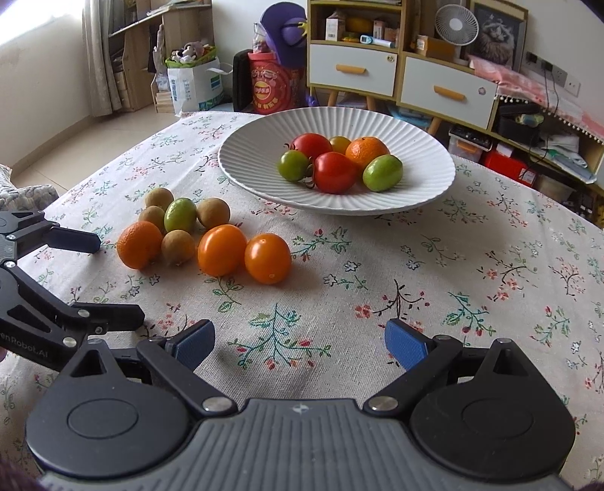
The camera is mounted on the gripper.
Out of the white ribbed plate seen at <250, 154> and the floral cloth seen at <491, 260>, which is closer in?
The floral cloth
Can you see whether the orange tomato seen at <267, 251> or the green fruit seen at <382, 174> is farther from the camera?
The green fruit
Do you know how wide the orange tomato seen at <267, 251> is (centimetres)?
2.8 centimetres
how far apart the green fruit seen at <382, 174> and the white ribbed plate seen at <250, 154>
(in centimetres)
12.0 centimetres
